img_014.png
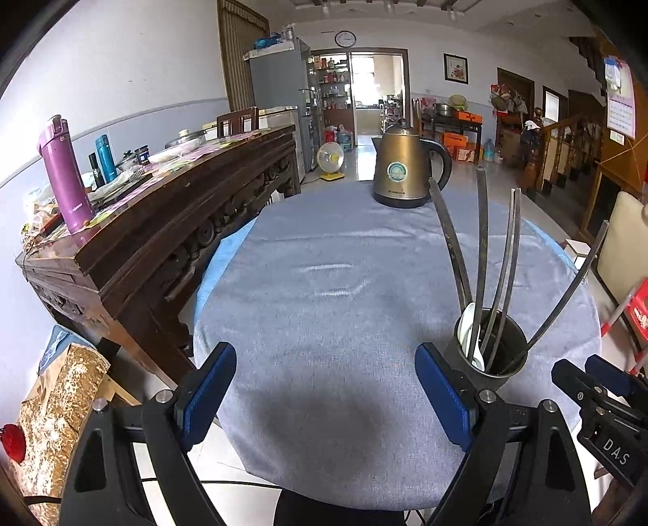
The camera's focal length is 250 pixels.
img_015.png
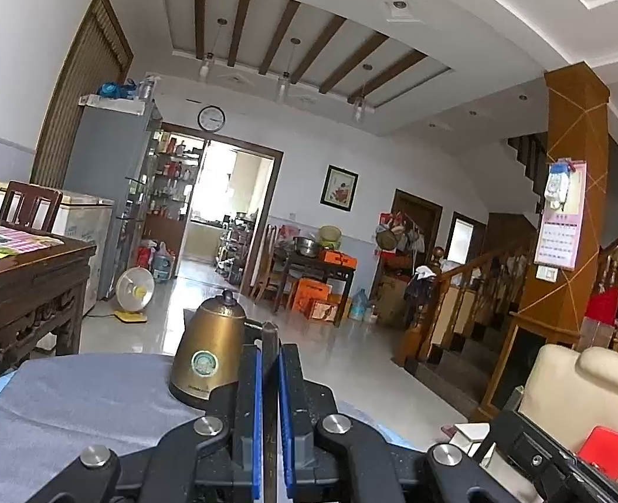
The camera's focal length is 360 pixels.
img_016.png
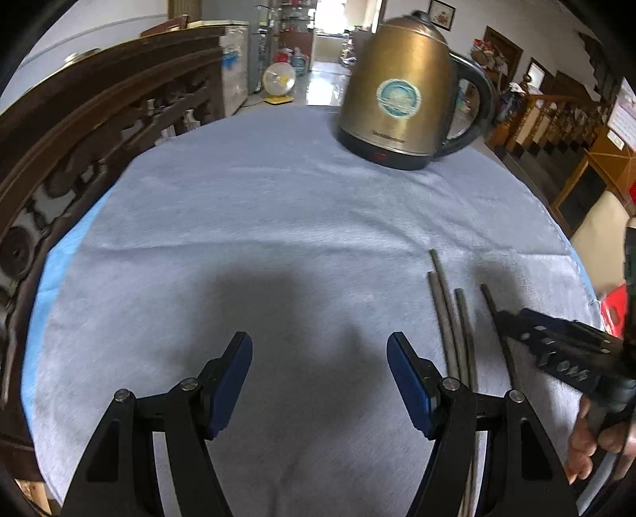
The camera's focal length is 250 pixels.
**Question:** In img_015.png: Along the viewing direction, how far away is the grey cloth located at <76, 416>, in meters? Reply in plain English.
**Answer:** 0.449 meters or so.

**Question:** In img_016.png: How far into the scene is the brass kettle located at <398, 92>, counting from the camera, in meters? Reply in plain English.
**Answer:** The depth is 0.231 meters.

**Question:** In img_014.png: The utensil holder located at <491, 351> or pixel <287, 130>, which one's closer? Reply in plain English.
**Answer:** The utensil holder located at <491, 351> is closer.

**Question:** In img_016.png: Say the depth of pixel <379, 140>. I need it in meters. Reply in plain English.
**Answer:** That's 0.286 meters.

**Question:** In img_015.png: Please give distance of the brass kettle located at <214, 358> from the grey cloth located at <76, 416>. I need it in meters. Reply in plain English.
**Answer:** Straight line: 0.280 meters.

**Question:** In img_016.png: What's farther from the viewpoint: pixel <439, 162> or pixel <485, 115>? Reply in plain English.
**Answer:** That's pixel <439, 162>.

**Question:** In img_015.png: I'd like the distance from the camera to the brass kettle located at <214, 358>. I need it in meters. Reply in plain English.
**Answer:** Somewhere near 0.638 meters.

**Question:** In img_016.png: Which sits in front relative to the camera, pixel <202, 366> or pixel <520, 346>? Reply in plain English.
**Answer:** Pixel <202, 366> is in front.

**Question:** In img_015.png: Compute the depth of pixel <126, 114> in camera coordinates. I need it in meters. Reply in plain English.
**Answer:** It's 2.643 meters away.

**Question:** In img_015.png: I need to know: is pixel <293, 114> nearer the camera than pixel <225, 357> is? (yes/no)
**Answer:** No

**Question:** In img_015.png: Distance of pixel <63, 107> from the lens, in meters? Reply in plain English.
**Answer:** Estimated at 2.200 meters.

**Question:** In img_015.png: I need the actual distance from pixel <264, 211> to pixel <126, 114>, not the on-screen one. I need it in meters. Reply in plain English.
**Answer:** I'd say 2.481 meters.

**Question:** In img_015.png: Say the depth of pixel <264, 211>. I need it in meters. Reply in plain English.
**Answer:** Close to 4.854 meters.

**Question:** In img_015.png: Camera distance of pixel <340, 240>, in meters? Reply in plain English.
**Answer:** Roughly 5.123 meters from the viewpoint.

